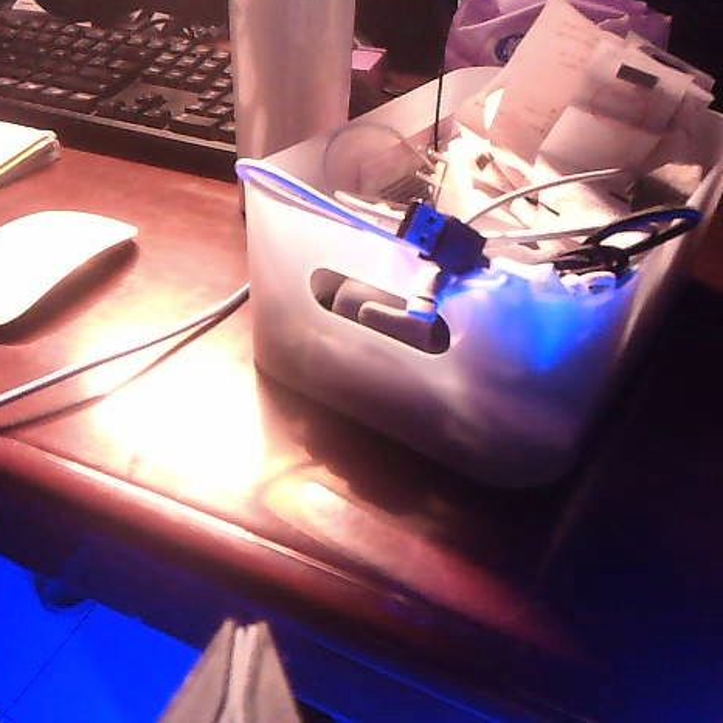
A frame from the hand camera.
Q: Is the white mouse at (31, 266) to your left, gripper-wise?
A: Yep.
Q: How far forward of the tool tip is the translucent box at (489, 366), along the tool axis? A rough figure will do. Spell it out.
A: Fourteen centimetres.
Q: Does the end effector need a leftward or rightward shift to align with the translucent box at (489, 366)?
A: Right.
Q: tcp to the white mouse at (31, 266) along the approach axis, how far
A rough figure will do. Spell it out.
A: Twenty-eight centimetres.
